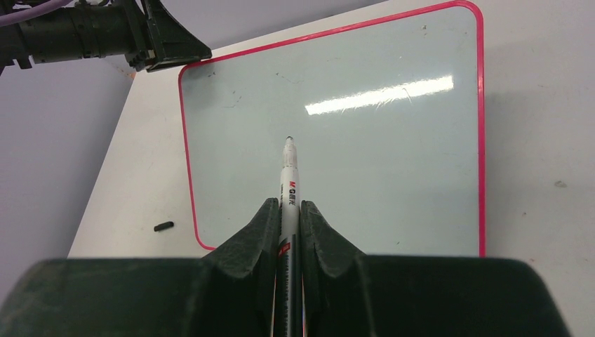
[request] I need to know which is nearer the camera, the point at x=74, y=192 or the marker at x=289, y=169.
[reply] marker at x=289, y=169
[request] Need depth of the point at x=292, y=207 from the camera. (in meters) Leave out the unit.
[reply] 0.139
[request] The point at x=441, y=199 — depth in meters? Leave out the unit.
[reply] 0.328
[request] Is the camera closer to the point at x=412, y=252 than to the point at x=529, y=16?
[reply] Yes
